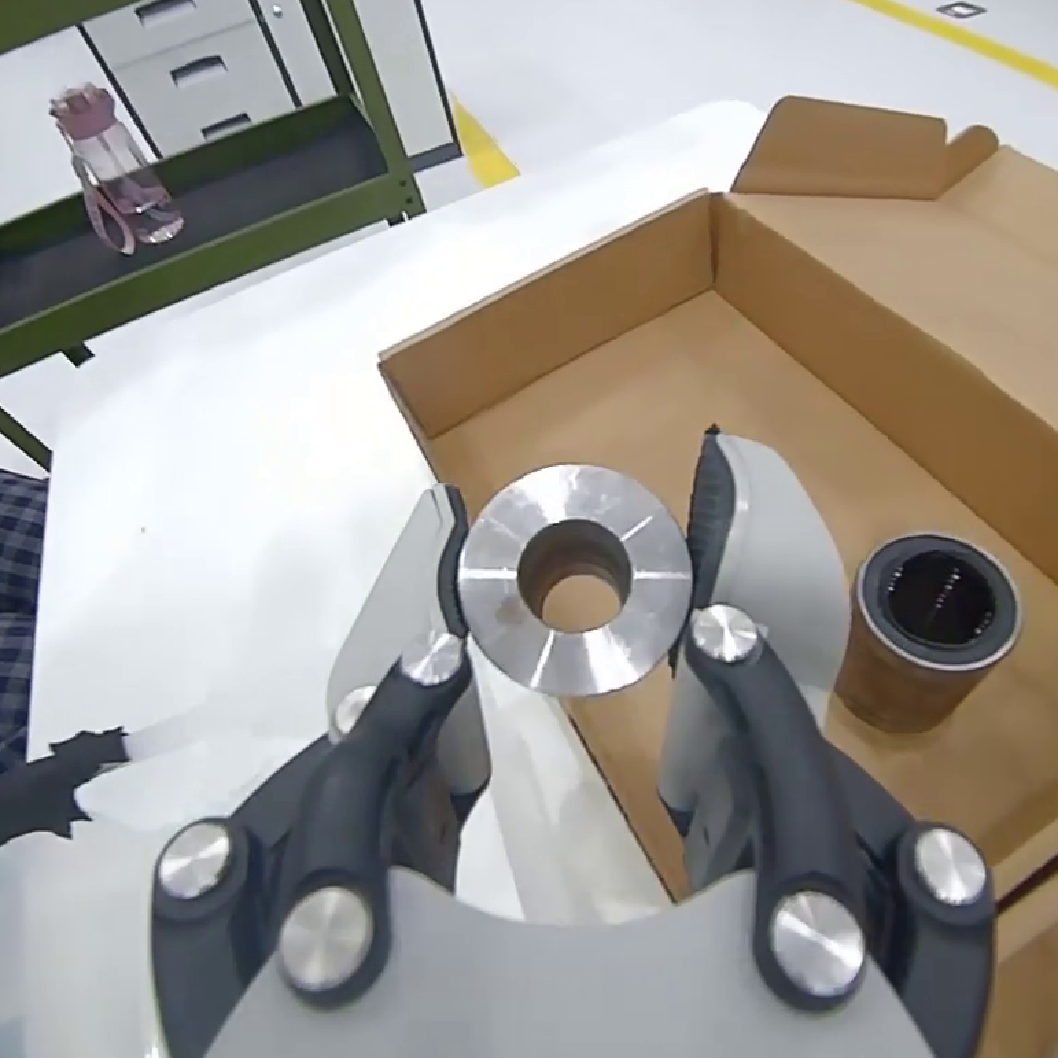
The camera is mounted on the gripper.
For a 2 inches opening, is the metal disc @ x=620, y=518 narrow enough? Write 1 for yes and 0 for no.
1

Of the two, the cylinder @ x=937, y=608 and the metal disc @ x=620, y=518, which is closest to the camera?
The metal disc.

